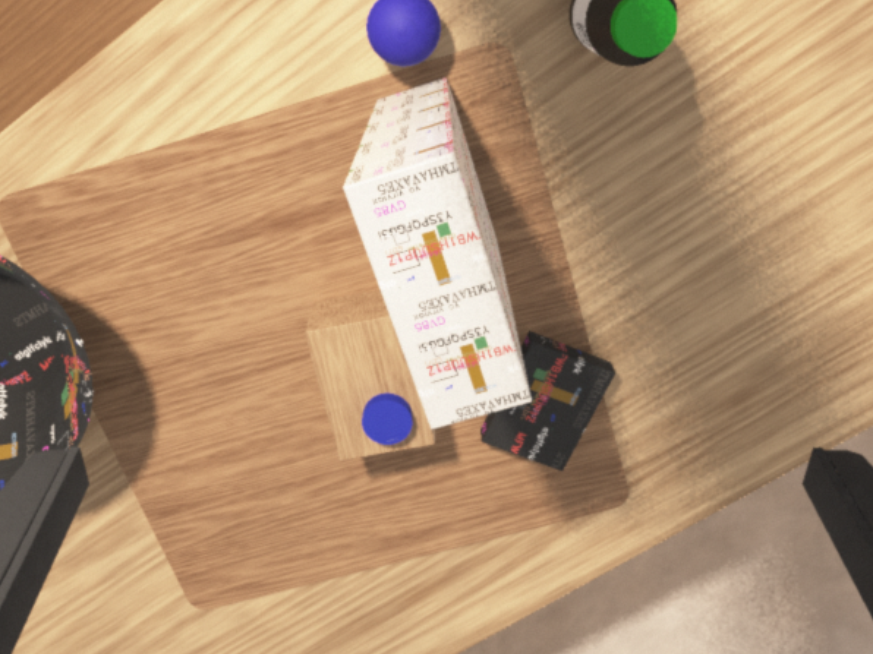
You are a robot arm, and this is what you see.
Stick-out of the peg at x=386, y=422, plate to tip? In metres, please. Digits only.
0.010
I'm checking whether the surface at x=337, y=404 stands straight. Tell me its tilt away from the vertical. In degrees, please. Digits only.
90
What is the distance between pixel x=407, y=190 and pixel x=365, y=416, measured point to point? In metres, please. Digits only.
0.246
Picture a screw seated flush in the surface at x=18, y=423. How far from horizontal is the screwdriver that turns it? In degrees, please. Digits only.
34
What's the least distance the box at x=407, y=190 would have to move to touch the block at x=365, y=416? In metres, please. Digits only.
0.023
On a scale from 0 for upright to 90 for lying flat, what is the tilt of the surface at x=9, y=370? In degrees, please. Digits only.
90
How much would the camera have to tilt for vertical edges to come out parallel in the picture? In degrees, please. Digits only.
67
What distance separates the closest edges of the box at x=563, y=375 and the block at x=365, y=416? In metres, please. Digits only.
0.036
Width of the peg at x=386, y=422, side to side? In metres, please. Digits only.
0.032
